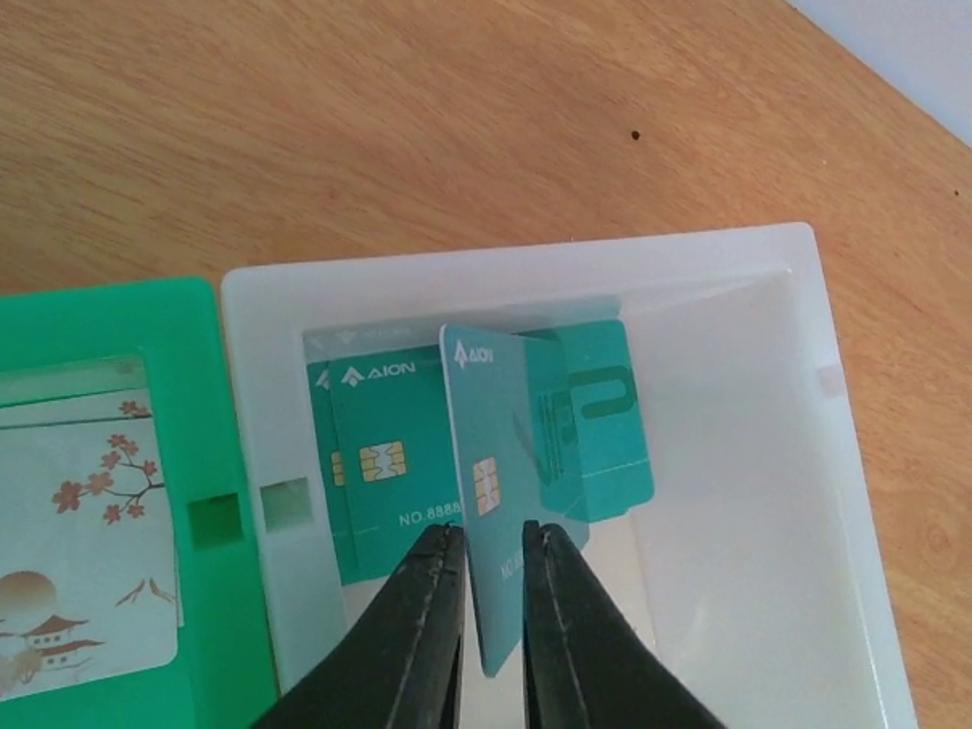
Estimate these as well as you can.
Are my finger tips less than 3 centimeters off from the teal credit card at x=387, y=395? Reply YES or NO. NO
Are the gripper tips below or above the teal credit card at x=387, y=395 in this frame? below
